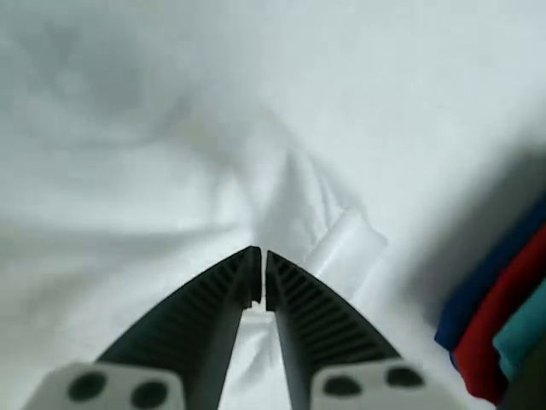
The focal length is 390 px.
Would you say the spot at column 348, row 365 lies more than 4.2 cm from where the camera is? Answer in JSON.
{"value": true}
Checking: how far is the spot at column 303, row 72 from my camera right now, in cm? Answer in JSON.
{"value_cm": 17.0}
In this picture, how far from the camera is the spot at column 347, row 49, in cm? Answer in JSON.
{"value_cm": 17.0}
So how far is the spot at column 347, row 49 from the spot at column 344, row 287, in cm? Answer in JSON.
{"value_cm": 11.0}
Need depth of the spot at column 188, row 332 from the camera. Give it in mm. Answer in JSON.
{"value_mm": 93}
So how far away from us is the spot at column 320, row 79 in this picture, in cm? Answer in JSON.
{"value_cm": 17.2}
